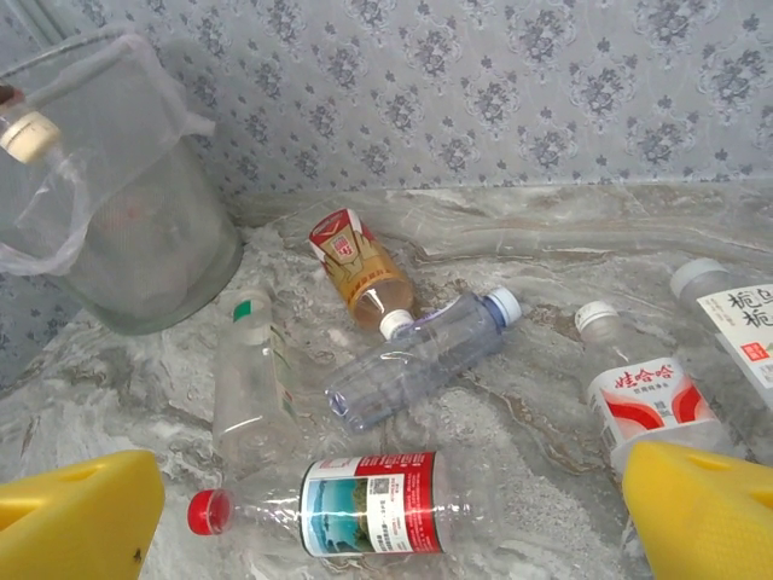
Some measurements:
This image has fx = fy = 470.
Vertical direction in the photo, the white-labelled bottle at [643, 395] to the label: down.
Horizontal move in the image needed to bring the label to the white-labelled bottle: right.
